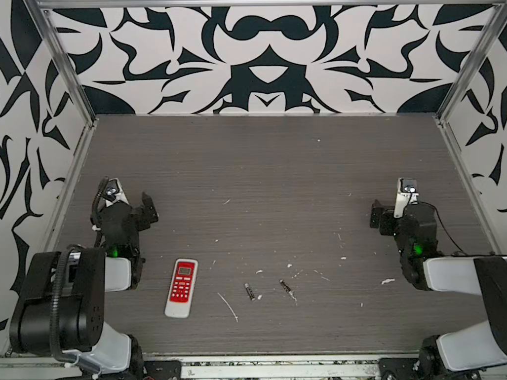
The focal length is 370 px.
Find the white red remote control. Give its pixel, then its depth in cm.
(182, 284), 86.5 cm
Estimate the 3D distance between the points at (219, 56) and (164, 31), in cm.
16.9
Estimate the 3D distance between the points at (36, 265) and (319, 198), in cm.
71.4
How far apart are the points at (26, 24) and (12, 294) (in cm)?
66.7
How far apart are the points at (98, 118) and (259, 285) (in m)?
0.773
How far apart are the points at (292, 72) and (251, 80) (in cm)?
13.0
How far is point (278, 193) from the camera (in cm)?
104.8
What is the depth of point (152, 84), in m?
1.174
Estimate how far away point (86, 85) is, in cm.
117.8
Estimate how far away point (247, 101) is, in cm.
122.9
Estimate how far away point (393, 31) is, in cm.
104.0
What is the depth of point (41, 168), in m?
1.008
